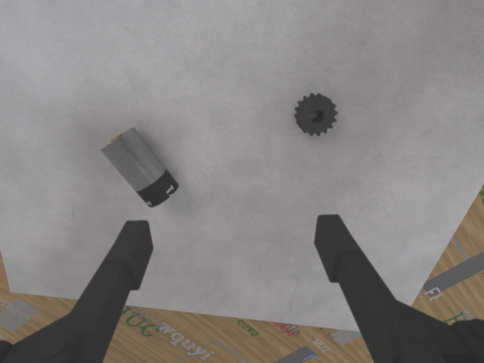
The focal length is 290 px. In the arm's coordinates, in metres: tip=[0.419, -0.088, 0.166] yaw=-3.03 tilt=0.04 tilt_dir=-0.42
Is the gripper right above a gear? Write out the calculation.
Gear: pixel (321, 117)
Spot straight below the gripper: (237, 141)
Offset right in the picture ~ 0.055 m
Offset up in the picture ~ 0.018 m
Picture right, in the arm's axes = (cos(yaw), sin(yaw)) = (cos(-3.03), sin(-3.03)) = (-0.994, -0.111)
Picture up, in the arm's axes = (-sin(yaw), cos(yaw)) = (0.111, -0.994)
Move = offset right * picture right + offset up * picture up = 0.055 * (-0.994, -0.111) + 0.018 * (0.111, -0.994) = (-0.053, -0.024) m
Target = tip + move = (0.419, -0.088) + (-0.053, -0.024) = (0.366, -0.112) m
Distance to move = sqrt((-0.053)**2 + (-0.024)**2) = 0.058 m
Lined up (within 0.02 m)? 0.058 >= 0.02, so no
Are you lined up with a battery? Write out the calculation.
Battery: pixel (140, 167)
Spot straight below the gripper: (237, 141)
Offset right in the picture ~ -0.061 m
Offset up in the picture ~ -0.009 m
Picture right, in the arm's axes = (cos(yaw), sin(yaw)) = (cos(-3.03), sin(-3.03)) = (-0.994, -0.111)
Picture up, in the arm's axes = (-sin(yaw), cos(yaw)) = (0.111, -0.994)
Move = offset right * picture right + offset up * picture up = -0.061 * (-0.994, -0.111) + (-0.009) * (0.111, -0.994) = (0.060, 0.016) m
Target = tip + move = (0.419, -0.088) + (0.060, 0.016) = (0.479, -0.072) m
Distance to move = sqrt(0.060**2 + 0.016**2) = 0.062 m
Lined up (within 0.02 m)? 0.062 >= 0.02, so no
